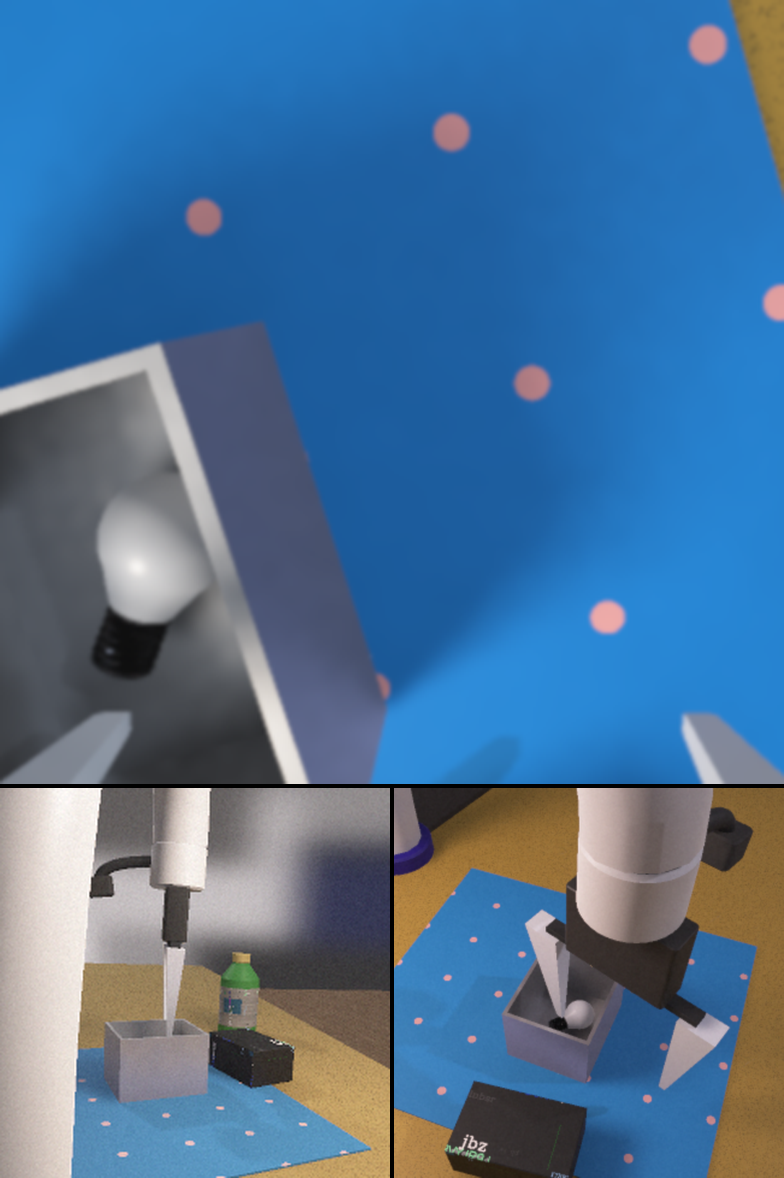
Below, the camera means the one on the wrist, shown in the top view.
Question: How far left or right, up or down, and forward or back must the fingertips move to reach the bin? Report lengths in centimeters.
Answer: left 9.2 / up 0.6 / forward 4.3

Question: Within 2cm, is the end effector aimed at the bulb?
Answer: no

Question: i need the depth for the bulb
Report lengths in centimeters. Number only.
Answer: 18.1

